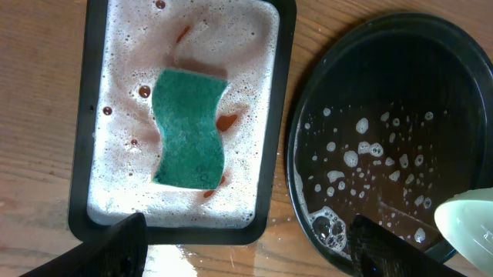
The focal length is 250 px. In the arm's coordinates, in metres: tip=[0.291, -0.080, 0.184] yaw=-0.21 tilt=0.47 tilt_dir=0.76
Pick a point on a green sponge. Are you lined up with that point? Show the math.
Green sponge: pixel (187, 92)
Spot straight below the gripper: (201, 160)
Offset right in the image ≈ -0.014 m
Offset up in the image ≈ 0.069 m
Image right, in the arm's axes = (cos(yaw), sin(yaw)) = (cos(-0.21), sin(-0.21)) = (0.978, -0.208)
Image up, in the arm's axes = (-sin(yaw), cos(yaw)) = (0.208, 0.978)
Move = offset right · image right + offset up · image up = -0.014 · (0.978, -0.208) + 0.069 · (0.208, 0.978) = (0.001, 0.070) m
Target = tip + move = (0.291, -0.080) + (0.001, 0.070) = (0.292, -0.010) m
Length of the move = √(0.001² + 0.070²) = 0.070 m
Lined up (within 0.02 m)? 0.070 ≥ 0.02, so no
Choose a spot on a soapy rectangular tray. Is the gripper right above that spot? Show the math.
Soapy rectangular tray: pixel (86, 229)
Spot straight below the gripper: (201, 160)
Offset right in the image ≈ -0.110 m
Offset up in the image ≈ -0.067 m
Image right, in the arm's axes = (cos(yaw), sin(yaw)) = (cos(-0.21), sin(-0.21)) = (0.978, -0.208)
Image up, in the arm's axes = (-sin(yaw), cos(yaw)) = (0.208, 0.978)
Move = offset right · image right + offset up · image up = -0.110 · (0.978, -0.208) + (-0.067) · (0.208, 0.978) = (-0.122, -0.043) m
Target = tip + move = (0.291, -0.080) + (-0.122, -0.043) = (0.169, -0.123) m
Length of the move = √((-0.122)² + (-0.043)²) = 0.129 m
Lined up (within 0.02 m)? 0.129 ≥ 0.02, so no
